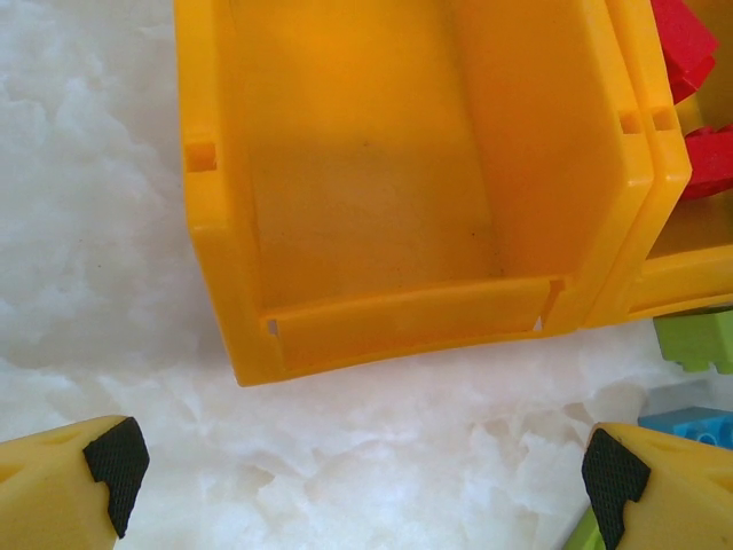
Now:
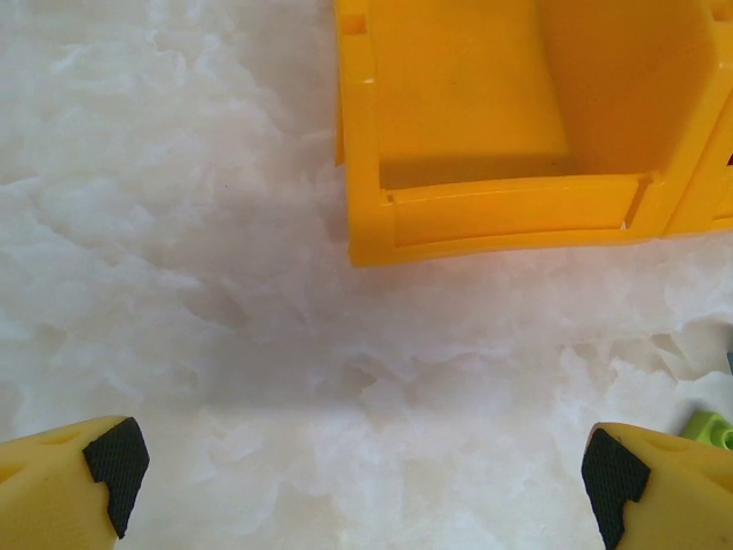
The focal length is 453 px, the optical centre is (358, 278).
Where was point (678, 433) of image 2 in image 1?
[587, 505]
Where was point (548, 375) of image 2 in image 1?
[457, 456]
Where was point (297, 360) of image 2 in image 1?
[186, 462]
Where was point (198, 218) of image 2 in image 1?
[67, 306]
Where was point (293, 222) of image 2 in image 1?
[179, 305]
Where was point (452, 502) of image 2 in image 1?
out of view
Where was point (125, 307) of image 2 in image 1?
out of view
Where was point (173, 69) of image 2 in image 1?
[29, 123]
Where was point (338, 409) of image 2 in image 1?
[233, 513]
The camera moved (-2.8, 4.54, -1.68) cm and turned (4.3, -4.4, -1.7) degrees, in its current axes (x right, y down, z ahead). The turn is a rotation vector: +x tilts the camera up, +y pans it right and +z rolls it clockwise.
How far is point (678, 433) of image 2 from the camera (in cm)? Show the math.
In image 1: (587, 505)
Lens distortion: small
Without the rotation = (587, 505) rotated by (-4.3, 4.4, 1.7) degrees = (636, 569)
Shift in y = 569 - 433 = 136 px
Pixels from centre = 569 - 278 = 291 px
Depth = (focal length × move down - pixels from centre × move ahead) / shift = (453 × 4.54 - 291 × (-1.68)) / 136 = (2056.62 - (-488.88)) / 136 = 2545.5 / 136 = 18.7 cm
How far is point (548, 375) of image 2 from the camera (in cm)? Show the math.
In image 1: (457, 456)
Lens distortion: small
Without the rotation = (457, 456) rotated by (-4.3, 4.4, 1.7) degrees = (492, 504)
Shift in y = 504 - 375 = 129 px
Pixels from centre = 504 - 278 = 226 px
Depth = (focal length × move down - pixels from centre × move ahead) / shift = (453 × 4.54 - 226 × (-1.68)) / 129 = (2056.62 - (-379.68)) / 129 = 2436.3 / 129 = 18.9 cm
